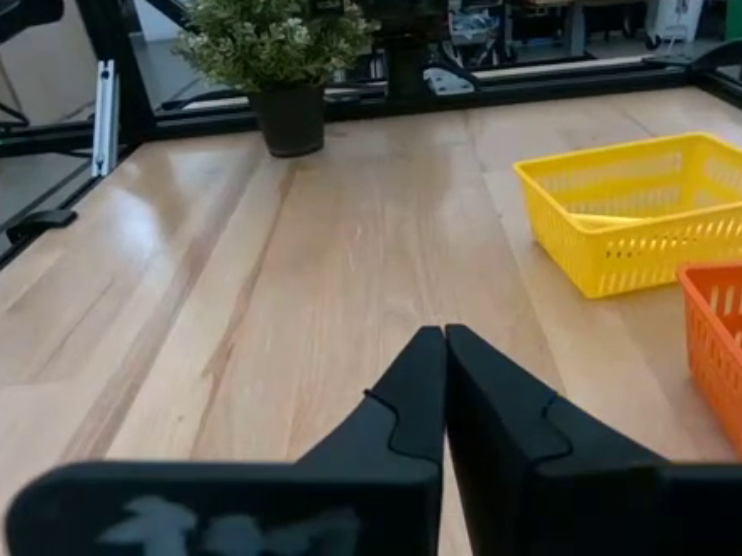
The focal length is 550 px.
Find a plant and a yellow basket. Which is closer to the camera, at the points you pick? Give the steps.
Plant: at (261, 48), depth ~ 51.8 cm
Yellow basket: at (698, 217), depth ~ 30.9 cm
Depths: 30.9 < 51.8
Closer: yellow basket
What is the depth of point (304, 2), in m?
0.514
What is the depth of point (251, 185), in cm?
55.6
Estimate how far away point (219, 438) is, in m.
0.274
